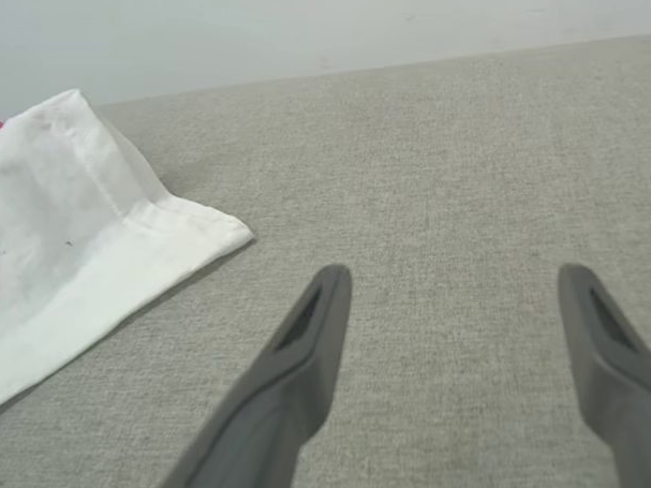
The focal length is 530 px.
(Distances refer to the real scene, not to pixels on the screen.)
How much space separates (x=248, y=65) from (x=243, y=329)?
50.3cm

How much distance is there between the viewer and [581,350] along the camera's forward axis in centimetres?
8.2

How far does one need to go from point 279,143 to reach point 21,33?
1.698ft

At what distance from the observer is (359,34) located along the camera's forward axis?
596 mm

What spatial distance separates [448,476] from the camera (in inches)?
5.78

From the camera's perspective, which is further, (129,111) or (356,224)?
(129,111)

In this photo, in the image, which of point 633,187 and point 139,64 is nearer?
point 633,187

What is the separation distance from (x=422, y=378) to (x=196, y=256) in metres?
0.123

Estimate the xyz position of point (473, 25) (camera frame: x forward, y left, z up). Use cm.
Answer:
(55.8, -16.0, 24.2)

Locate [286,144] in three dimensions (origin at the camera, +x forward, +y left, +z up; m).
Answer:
(0.322, 0.021, 0.059)

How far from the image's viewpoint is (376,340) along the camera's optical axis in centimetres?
18.8

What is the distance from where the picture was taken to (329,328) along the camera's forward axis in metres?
0.090

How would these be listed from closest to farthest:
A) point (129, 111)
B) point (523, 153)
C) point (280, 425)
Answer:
point (280, 425), point (523, 153), point (129, 111)

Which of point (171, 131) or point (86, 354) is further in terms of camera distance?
point (171, 131)

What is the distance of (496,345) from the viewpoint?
0.564ft

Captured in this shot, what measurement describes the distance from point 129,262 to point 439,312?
149mm

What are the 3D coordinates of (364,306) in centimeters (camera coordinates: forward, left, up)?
(20.2, -1.5, -2.4)

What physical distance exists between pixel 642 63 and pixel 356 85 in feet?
0.646

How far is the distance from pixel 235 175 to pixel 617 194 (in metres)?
0.200

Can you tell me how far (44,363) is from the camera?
0.230 meters

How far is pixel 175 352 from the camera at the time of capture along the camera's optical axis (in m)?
0.214

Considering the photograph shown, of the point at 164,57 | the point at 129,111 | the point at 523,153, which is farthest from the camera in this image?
the point at 164,57

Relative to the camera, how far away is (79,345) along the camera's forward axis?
0.232 metres
